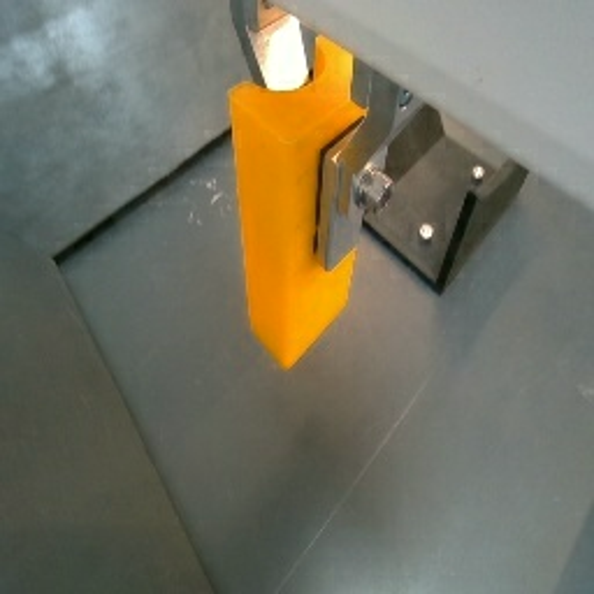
Q1. Depth estimate for the surface at <497, 284>, please. Round it.
A1. 27 centimetres.

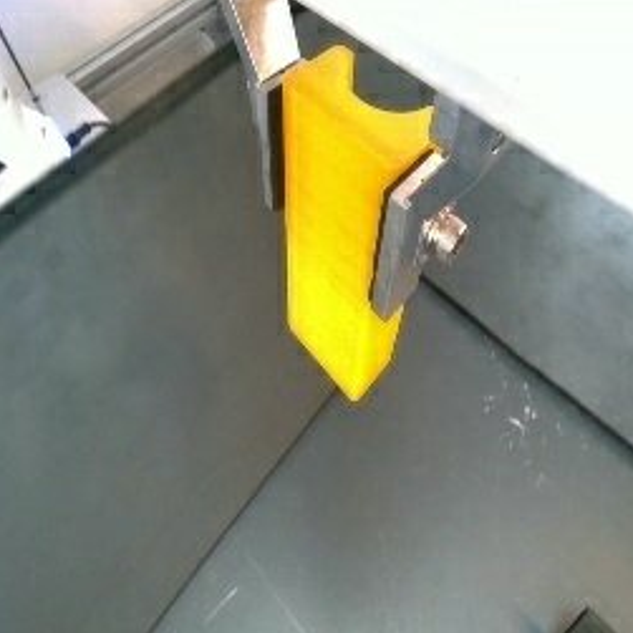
Q2. Depth estimate for the surface at <34, 510>, please. Round it.
A2. 23 centimetres.

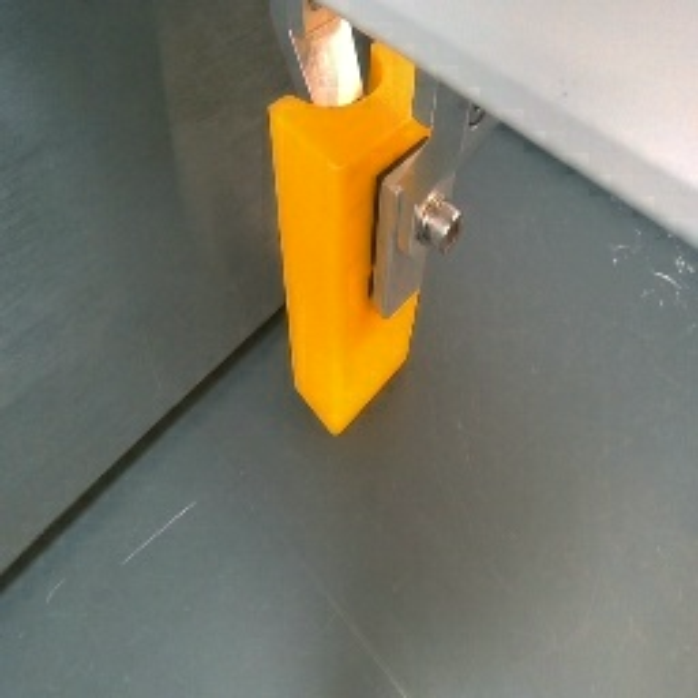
Q3. Depth estimate for the surface at <126, 118>, please. Round it.
A3. 17 centimetres.

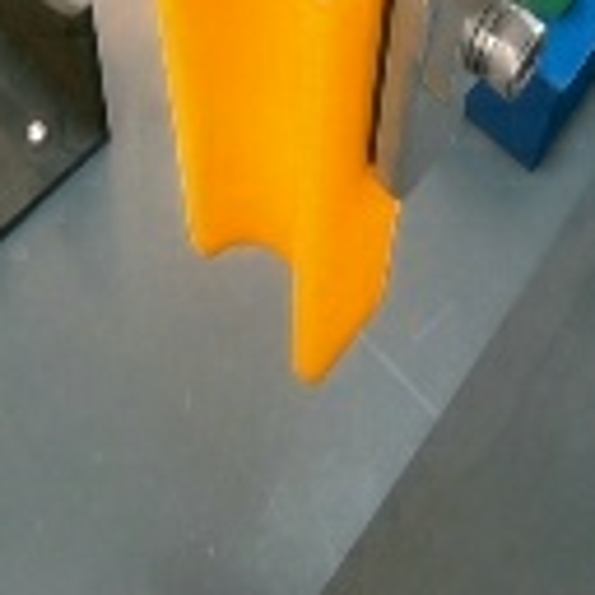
Q4. Depth estimate for the surface at <569, 169>, please. Round it.
A4. 42 centimetres.

